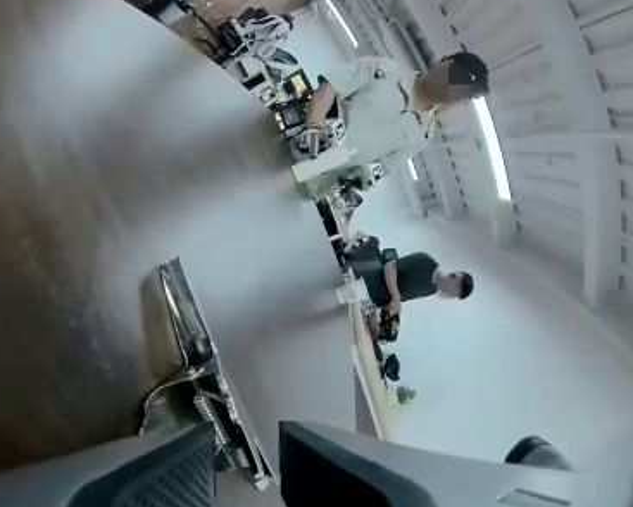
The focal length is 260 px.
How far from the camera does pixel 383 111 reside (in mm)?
1059

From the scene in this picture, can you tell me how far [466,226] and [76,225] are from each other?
16.939ft

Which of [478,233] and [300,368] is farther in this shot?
[478,233]

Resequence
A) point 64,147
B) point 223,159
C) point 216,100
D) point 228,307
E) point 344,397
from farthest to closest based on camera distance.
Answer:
point 344,397 → point 216,100 → point 223,159 → point 228,307 → point 64,147

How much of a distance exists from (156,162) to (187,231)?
6.2cm

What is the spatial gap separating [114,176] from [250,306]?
0.170 metres

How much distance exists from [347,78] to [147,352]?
46.32 inches

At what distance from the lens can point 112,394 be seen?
8.2 centimetres

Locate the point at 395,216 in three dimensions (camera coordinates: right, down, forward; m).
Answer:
(1.750, -0.829, 5.964)

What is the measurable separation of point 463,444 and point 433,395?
1.643ft

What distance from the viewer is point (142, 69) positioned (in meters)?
0.203

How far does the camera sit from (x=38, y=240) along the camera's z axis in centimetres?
7.2

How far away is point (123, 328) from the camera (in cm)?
10.2

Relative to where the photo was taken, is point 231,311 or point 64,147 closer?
point 64,147

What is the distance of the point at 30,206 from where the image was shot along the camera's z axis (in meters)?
0.072

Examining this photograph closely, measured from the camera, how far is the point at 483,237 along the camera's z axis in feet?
12.921

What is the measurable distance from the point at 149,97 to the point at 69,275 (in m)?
0.201

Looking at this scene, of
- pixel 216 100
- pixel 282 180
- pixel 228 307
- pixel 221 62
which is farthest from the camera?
pixel 221 62

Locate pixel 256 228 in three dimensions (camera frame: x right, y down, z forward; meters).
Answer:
(-0.079, -0.035, 0.346)

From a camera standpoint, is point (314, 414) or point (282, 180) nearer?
point (314, 414)

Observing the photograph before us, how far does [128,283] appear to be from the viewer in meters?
0.116

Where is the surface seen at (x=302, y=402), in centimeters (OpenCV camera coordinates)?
(-1.1, 18.9, 30.1)

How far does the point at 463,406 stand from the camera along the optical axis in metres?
1.770
